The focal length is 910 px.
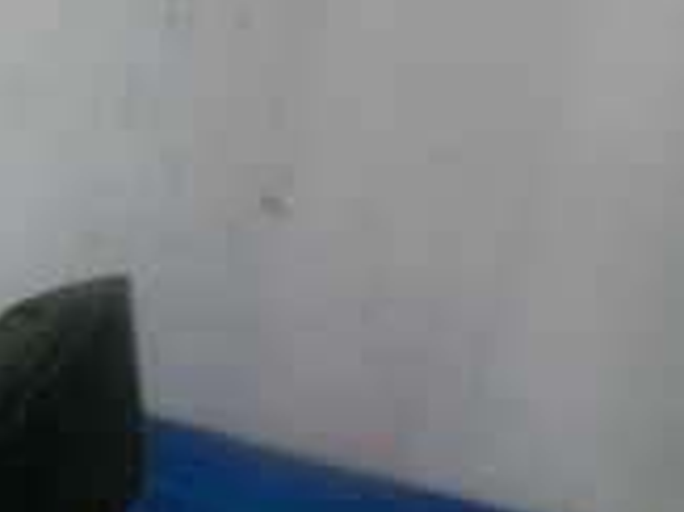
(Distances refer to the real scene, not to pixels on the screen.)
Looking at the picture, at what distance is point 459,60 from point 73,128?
0.381 ft

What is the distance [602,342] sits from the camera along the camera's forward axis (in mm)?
260

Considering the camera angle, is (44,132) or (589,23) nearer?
(589,23)

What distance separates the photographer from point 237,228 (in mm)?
274

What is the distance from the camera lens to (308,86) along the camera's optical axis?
261 mm

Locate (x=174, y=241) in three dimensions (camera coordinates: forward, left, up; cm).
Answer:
(27.9, 5.0, 0.4)

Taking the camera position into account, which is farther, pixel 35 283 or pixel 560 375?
pixel 35 283

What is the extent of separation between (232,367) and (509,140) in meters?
0.109

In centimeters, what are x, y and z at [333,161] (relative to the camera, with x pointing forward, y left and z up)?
(26.4, 0.2, 2.7)

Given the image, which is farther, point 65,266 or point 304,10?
point 65,266

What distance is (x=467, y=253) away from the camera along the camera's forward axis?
0.262 metres

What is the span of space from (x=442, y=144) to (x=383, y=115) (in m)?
0.019

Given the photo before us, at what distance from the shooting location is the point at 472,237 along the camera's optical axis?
0.261 meters

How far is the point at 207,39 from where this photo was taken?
0.866 feet

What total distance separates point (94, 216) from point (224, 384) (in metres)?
0.065

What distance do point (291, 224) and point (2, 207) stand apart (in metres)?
0.091

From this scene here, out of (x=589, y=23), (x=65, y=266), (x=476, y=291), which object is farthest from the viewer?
(x=65, y=266)

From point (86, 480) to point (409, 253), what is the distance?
184 millimetres

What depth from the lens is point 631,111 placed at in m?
0.245

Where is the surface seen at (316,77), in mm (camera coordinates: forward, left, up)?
(260, 7, 50)

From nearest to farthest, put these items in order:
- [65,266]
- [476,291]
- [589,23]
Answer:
1. [589,23]
2. [476,291]
3. [65,266]

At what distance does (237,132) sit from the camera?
0.879 ft

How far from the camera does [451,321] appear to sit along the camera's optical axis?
0.267 metres
